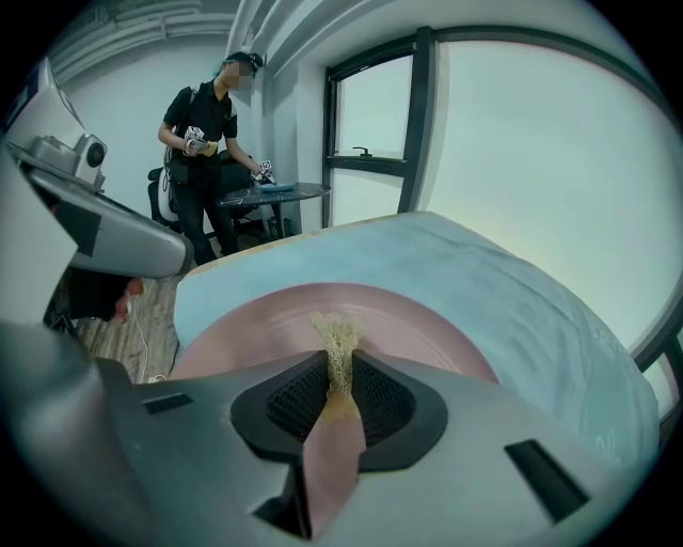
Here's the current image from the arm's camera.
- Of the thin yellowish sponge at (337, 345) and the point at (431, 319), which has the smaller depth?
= thin yellowish sponge at (337, 345)
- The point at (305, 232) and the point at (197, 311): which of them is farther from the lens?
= point at (305, 232)
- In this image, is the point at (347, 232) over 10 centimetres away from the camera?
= yes
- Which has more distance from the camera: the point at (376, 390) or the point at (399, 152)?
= point at (399, 152)
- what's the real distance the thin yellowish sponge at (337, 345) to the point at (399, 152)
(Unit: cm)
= 113.5
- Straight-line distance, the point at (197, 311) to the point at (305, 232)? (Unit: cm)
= 149.7
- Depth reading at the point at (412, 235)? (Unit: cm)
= 36.7
